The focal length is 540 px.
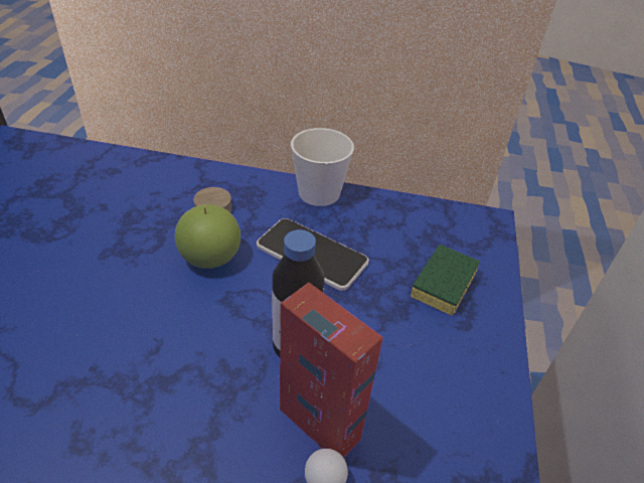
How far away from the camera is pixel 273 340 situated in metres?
0.612

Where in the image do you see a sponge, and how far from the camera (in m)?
[445, 279], 0.683 m

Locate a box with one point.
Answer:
[326, 368]

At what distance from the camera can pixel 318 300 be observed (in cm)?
45.1

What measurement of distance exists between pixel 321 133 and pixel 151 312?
1.181 feet

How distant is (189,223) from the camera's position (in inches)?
26.04

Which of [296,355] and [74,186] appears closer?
[296,355]

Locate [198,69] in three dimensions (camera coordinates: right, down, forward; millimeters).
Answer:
(-240, -334, 1050)

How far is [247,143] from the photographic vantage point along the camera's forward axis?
1143 millimetres

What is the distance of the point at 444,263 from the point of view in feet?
2.309

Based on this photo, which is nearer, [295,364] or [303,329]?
[303,329]

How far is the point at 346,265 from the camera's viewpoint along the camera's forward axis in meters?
0.714

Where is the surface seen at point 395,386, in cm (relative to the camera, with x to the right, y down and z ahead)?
(8.1, 16.0, 59.3)

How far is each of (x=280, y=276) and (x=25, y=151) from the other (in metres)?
0.584

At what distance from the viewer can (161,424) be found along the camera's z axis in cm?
54.6

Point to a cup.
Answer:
(321, 175)

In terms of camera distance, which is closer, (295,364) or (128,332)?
(295,364)

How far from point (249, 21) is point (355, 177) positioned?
374mm

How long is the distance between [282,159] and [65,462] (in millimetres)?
764

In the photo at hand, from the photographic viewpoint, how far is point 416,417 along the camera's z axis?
22.36 inches

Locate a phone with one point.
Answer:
[327,253]
